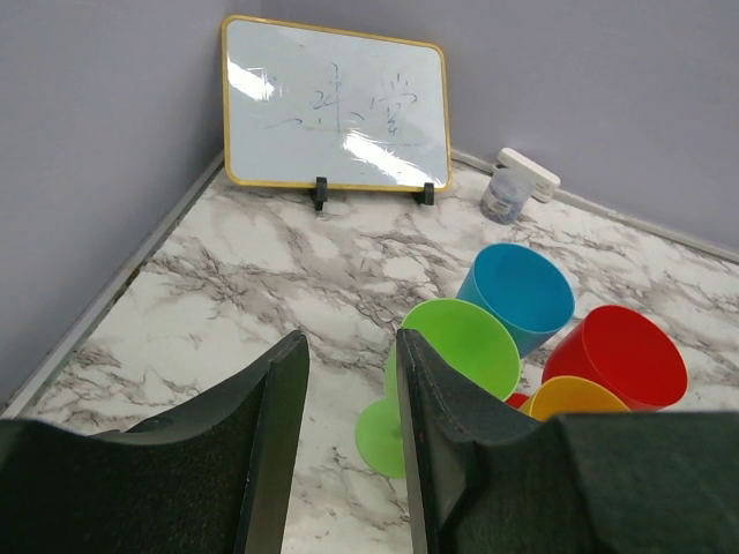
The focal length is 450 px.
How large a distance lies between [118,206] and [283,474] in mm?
451

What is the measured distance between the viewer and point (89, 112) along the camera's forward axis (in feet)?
1.251

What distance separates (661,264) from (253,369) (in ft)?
2.410

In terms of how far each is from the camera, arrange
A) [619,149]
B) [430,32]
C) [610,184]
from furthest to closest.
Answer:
[610,184]
[619,149]
[430,32]

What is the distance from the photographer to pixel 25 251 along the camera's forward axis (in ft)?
1.190

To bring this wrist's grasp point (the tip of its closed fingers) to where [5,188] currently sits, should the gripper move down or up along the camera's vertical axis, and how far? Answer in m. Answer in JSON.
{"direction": "up", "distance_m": 0.087}

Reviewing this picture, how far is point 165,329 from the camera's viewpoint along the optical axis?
0.433 meters

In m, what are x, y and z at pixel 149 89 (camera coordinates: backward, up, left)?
(-0.453, 0.196, 0.227)

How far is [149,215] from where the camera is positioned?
526 millimetres

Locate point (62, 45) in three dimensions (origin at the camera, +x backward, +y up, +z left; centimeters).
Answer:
(-33.3, 17.6, 23.1)

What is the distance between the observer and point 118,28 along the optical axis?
0.382 metres

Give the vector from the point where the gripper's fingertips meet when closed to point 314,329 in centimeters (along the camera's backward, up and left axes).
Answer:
(-32.2, -3.0, 5.4)

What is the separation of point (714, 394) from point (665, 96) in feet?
1.290

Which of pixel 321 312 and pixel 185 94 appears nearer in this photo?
pixel 321 312

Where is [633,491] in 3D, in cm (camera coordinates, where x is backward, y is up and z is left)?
(-3.1, -1.4, -1.8)

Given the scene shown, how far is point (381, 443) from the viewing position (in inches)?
16.14

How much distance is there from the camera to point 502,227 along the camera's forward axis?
0.642 m

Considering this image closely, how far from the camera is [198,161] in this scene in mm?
606

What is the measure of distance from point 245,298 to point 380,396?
0.568 feet

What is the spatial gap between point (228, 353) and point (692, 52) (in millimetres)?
660

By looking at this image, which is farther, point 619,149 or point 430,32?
point 619,149

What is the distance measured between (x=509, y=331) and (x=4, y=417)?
405 mm

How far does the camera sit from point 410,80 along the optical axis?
0.618 metres

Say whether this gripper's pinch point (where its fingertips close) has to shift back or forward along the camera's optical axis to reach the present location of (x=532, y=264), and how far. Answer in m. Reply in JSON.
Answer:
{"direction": "forward", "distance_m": 0.223}

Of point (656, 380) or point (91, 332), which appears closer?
point (656, 380)

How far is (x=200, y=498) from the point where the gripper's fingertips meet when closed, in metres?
0.094

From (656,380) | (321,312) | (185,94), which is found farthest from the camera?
(185,94)
